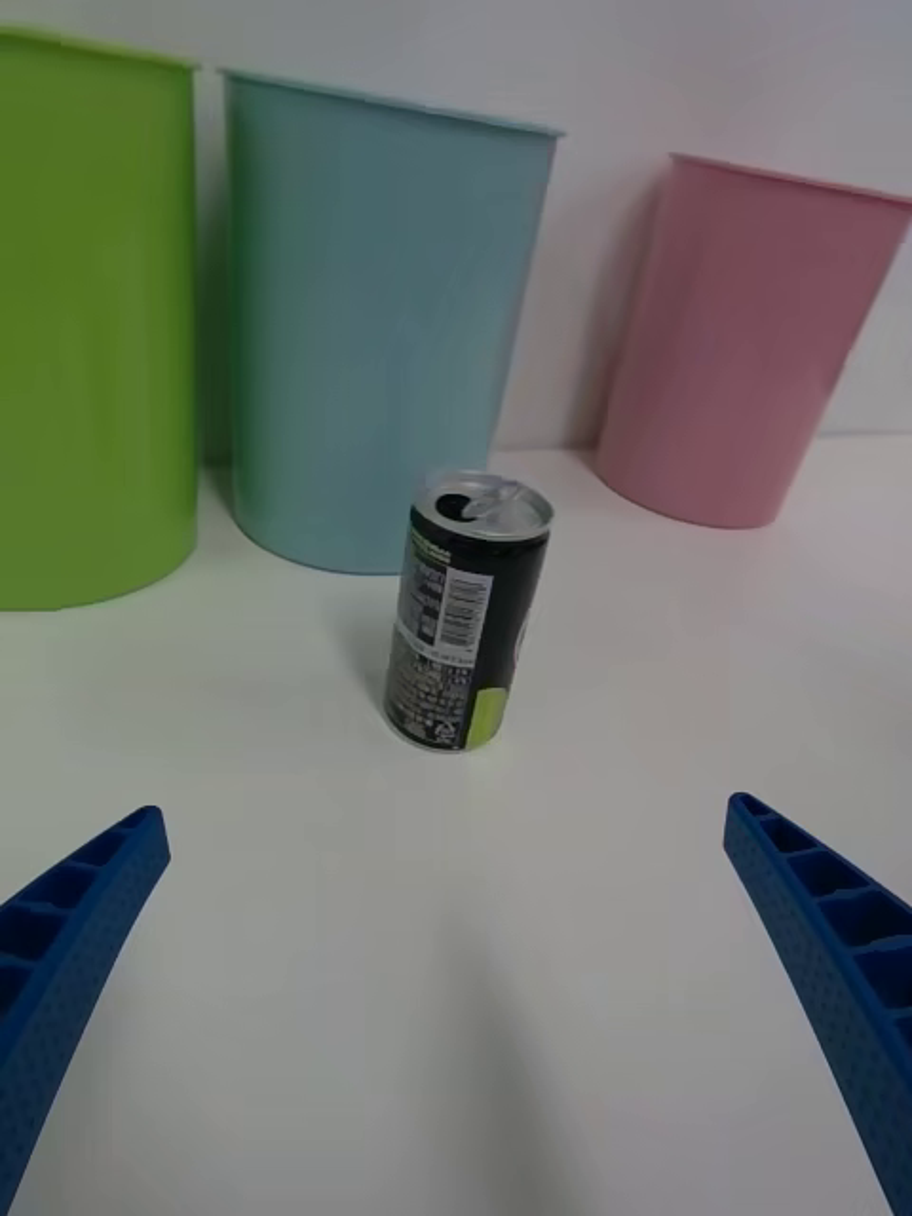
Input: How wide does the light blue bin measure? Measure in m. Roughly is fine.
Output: 0.14 m
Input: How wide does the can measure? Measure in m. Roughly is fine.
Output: 0.05 m
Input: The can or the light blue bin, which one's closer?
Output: The can
